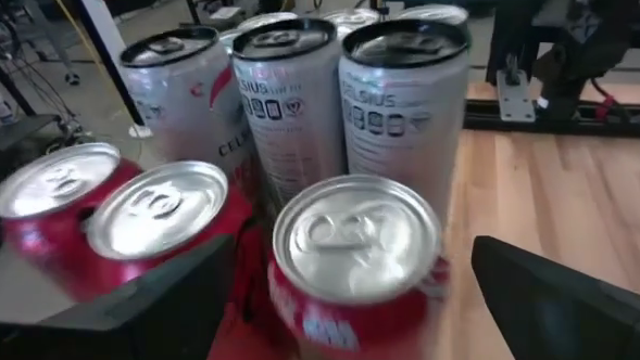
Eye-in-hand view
The camera depth at the spot at <542, 253> is 40 cm.
Relative to the camera, the can seen at <351, 260> sits at a depth of 11 cm.
Seen from the camera, the spot at <157, 24> lies at a depth of 432 cm.
Looking through the camera, the spot at <344, 125> is about 18 cm away.
The additional distance from the camera to the spot at <362, 88>, beyond the spot at <421, 295>, is 5 cm.
The straight-line distance between the can seen at <351, 260> and the spot at <255, 119> is 10 cm.
From the lens, the spot at <255, 119> is about 18 cm away.
